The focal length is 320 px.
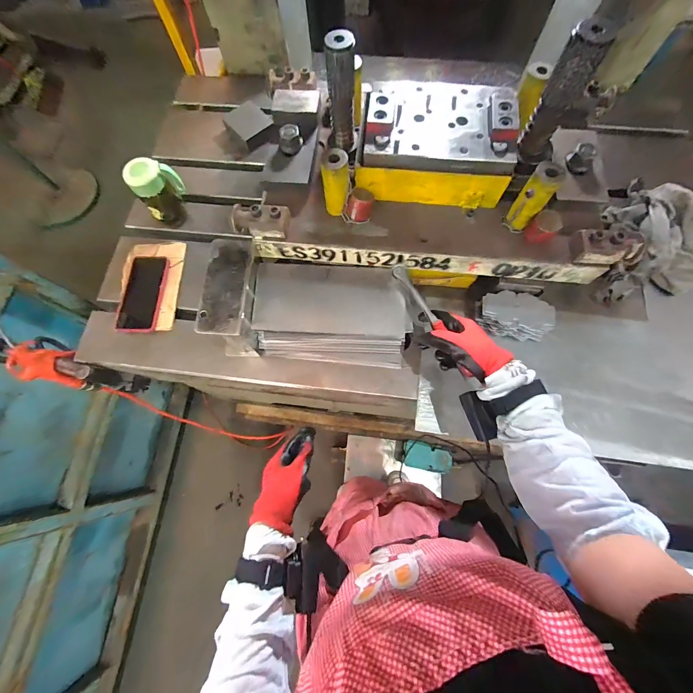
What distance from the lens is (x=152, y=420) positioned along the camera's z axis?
1.293 m

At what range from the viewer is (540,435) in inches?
14.69

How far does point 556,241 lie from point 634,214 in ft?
1.109

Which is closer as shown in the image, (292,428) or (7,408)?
(7,408)

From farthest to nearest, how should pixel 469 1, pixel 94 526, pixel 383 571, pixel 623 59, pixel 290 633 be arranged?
pixel 469 1, pixel 94 526, pixel 623 59, pixel 290 633, pixel 383 571

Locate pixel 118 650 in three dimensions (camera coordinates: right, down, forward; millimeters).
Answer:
(-858, 1142, 1188)

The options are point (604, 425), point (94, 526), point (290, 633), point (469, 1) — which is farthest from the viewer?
point (469, 1)

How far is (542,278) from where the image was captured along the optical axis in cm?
54.8

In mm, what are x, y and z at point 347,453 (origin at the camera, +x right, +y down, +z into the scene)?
(5, 452, 1331)

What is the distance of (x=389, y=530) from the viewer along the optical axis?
1.412ft

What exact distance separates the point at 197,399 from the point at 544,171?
62.07 inches

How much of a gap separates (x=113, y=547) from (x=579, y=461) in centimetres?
152.0

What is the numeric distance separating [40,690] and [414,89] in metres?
1.794

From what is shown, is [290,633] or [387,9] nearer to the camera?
[290,633]

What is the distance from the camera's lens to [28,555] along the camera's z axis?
0.847 metres

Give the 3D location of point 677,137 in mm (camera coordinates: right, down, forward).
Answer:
(774, -489, 738)

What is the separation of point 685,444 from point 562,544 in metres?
0.401

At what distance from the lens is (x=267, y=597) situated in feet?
1.134

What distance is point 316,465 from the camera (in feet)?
4.300

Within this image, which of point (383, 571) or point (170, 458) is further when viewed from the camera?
point (170, 458)

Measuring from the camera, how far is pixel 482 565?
23.5cm

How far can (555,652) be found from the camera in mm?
167

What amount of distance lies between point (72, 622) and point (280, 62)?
178.8cm
